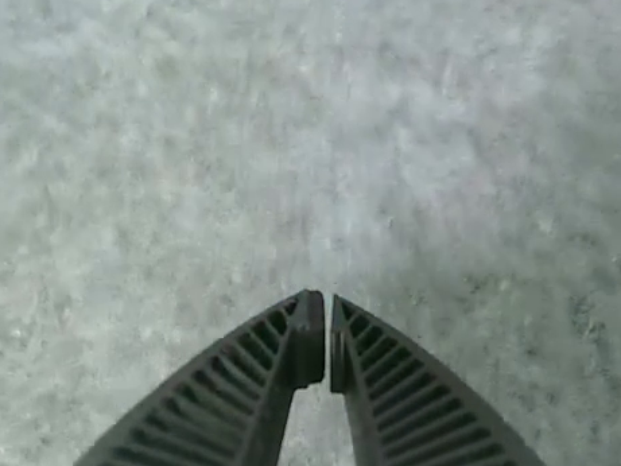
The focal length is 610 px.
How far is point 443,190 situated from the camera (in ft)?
0.572

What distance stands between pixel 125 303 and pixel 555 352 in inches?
4.64

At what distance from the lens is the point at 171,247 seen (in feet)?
0.585

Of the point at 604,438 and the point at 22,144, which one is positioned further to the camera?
the point at 22,144

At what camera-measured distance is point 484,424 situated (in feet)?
0.298

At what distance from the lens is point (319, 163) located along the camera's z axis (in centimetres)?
18.1

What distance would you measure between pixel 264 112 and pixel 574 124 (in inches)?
3.65

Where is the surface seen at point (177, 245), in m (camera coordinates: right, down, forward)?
(-0.038, 0.004, 0.178)

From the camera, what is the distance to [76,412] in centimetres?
17.0

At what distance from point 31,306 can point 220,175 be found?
64mm

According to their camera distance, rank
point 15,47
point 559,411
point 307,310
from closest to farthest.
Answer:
1. point 307,310
2. point 559,411
3. point 15,47

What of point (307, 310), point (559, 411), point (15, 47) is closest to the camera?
point (307, 310)

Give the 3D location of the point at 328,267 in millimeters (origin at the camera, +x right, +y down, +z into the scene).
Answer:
(5, 10, 172)

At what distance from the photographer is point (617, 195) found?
169 mm

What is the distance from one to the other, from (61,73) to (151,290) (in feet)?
0.257

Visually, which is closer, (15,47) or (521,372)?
(521,372)

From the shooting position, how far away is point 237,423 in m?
0.096

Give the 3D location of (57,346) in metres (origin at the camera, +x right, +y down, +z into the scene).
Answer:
(-0.069, 0.031, 0.175)

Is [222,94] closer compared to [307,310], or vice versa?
[307,310]

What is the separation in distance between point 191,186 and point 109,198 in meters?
0.024

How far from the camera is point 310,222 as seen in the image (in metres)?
0.176

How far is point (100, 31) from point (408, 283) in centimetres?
12.8

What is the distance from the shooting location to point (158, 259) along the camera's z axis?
0.178 m
